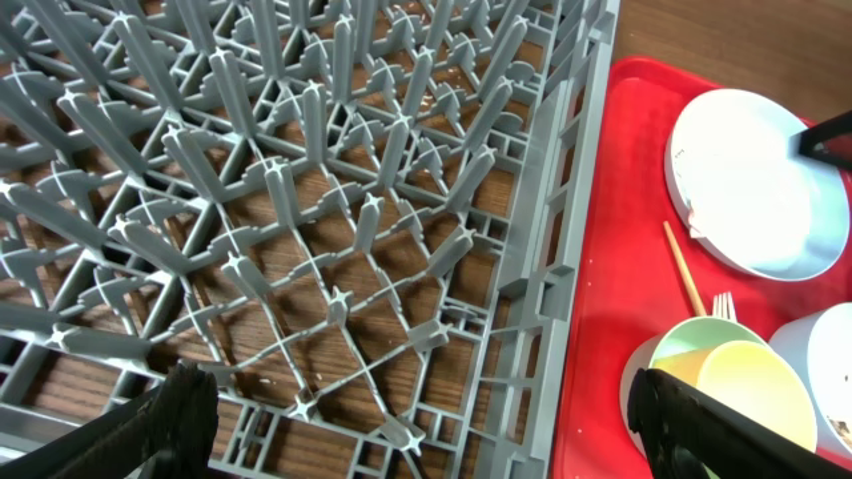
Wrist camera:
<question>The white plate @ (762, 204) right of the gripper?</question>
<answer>Yes.</answer>
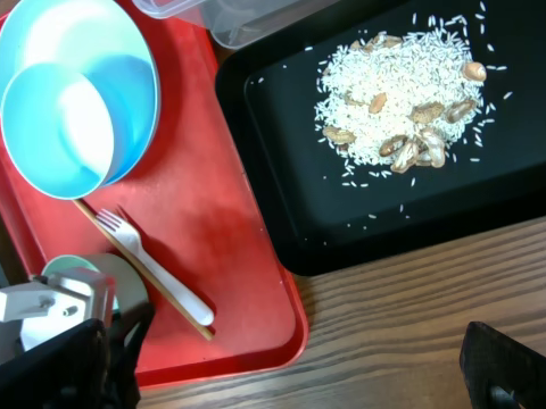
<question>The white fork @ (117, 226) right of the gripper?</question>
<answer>No.</answer>
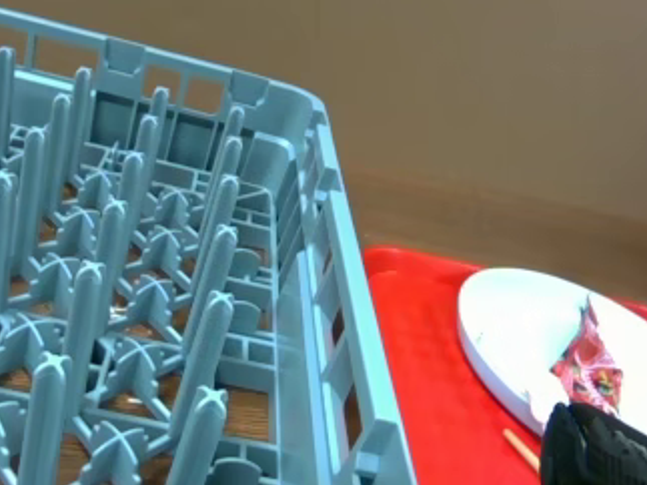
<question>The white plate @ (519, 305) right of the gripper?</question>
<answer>Yes.</answer>
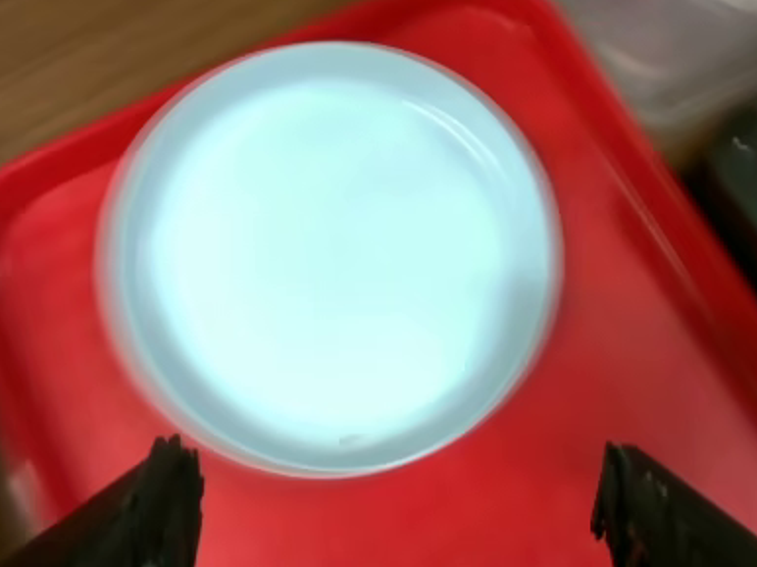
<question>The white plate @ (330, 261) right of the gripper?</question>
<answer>No.</answer>
